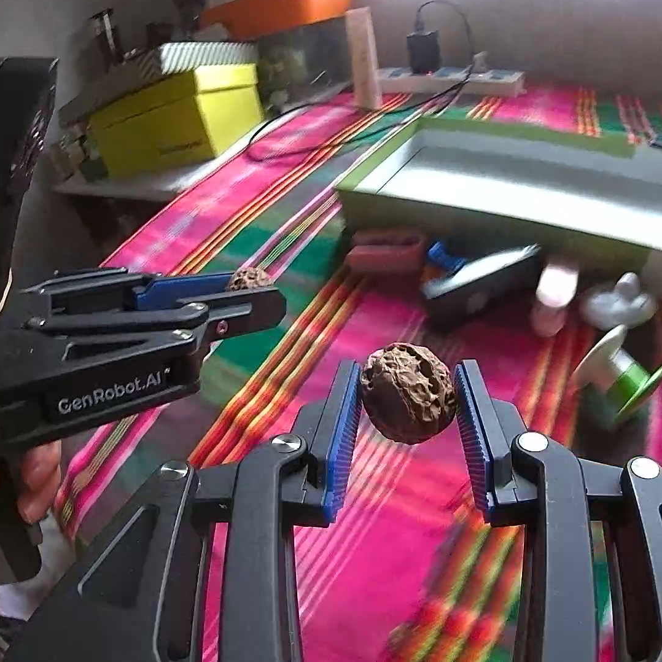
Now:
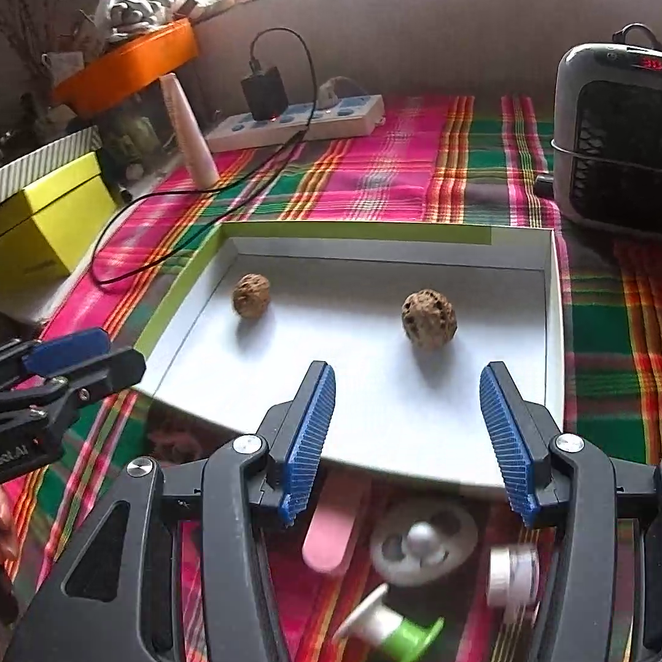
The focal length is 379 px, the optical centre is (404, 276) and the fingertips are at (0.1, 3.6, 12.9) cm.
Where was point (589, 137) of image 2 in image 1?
out of view
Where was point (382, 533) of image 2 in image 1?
[594, 290]
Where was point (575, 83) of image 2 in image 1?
out of view
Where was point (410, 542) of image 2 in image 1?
[621, 287]
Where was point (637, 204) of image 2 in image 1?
out of view
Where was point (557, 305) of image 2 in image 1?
out of view
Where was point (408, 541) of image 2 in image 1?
[618, 288]
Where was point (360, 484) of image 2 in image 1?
[575, 258]
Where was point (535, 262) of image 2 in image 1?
out of view
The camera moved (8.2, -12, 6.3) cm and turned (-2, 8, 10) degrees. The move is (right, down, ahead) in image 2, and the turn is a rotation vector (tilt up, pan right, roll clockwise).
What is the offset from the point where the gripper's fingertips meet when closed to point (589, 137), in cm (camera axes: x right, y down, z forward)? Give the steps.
Same point in image 1: out of view, so can't triangulate
Depth by eye ~ 20.3 cm
Right of the camera ~ 11.5 cm
Down from the camera ~ -8.6 cm
From the fingertips = (right, down, depth) - fingertips = (11.5, -8.6, 20.3) - (0.1, 3.6, 12.9) = (11.4, -12.2, 7.4) cm
Is that point where the fingertips would close? no
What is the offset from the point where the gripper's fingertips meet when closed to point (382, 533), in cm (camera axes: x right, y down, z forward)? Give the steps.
Same point in image 1: (594, 290)
Lens distortion: too large to triangulate
Depth by eye ~ 12.8 cm
Right of the camera ~ -0.9 cm
Down from the camera ~ 10.5 cm
From the fingertips = (right, down, depth) - fingertips = (-0.9, 10.5, 12.8) - (0.1, 3.6, 12.9) = (-1.0, 6.9, -0.1) cm
Is that point where the fingertips would close? no
